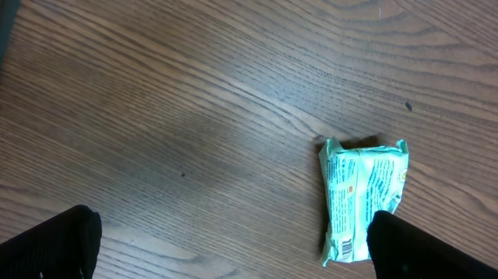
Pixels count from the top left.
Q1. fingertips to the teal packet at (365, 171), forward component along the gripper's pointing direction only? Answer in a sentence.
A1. The along-axis distance from the fingertips to the teal packet at (365, 171) works out to 12.6 centimeters.

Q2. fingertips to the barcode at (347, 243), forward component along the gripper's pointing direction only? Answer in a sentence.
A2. The along-axis distance from the fingertips to the barcode at (347, 243) works out to 10.8 centimeters.

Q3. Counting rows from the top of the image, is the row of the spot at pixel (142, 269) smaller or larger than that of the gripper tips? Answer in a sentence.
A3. The row number is larger for the spot at pixel (142, 269).

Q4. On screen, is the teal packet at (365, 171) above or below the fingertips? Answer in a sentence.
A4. The teal packet at (365, 171) appears above the fingertips in the frame.

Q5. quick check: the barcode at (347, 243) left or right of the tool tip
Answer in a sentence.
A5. The side of the gripper that the barcode at (347, 243) is on is the right.

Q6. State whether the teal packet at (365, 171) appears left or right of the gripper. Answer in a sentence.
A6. To center on the teal packet at (365, 171), the arm must translate right.

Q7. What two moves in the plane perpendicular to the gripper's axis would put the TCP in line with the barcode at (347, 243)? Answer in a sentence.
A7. The alignment correction needed for the barcode at (347, 243) in the end effector's frame is 10.4 centimeters to the right and 13.5 centimeters down.

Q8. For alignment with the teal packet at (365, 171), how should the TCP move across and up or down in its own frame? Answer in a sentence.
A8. The sideways and vertical offset from the gripper's axis to the teal packet at (365, 171) is 11.3 centimeters to the right and 6.9 centimeters down.

